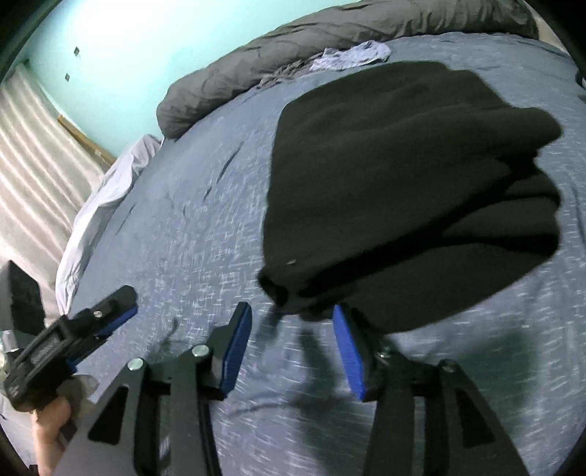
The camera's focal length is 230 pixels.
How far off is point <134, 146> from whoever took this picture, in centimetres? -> 96.5 centimetres
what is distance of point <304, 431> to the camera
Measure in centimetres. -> 10.5 centimetres
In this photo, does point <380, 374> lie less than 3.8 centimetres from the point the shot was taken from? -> No
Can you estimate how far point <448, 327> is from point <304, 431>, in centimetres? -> 10.5 centimetres
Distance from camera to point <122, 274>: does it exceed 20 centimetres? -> Yes
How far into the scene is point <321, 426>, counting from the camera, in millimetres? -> 103 millimetres
